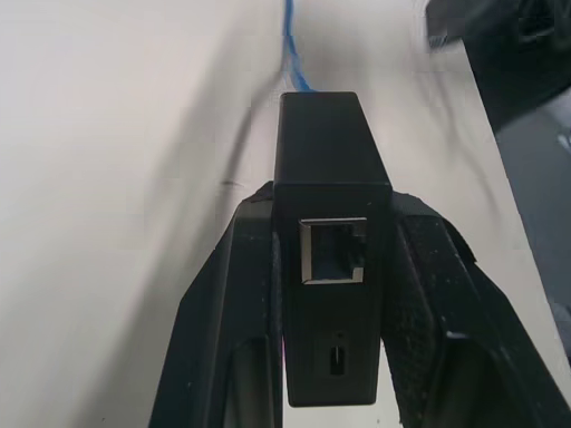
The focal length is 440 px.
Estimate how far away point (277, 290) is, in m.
0.067
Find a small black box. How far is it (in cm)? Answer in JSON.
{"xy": [332, 185], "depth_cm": 7.5}
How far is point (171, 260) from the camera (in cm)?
15.8
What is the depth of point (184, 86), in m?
0.232
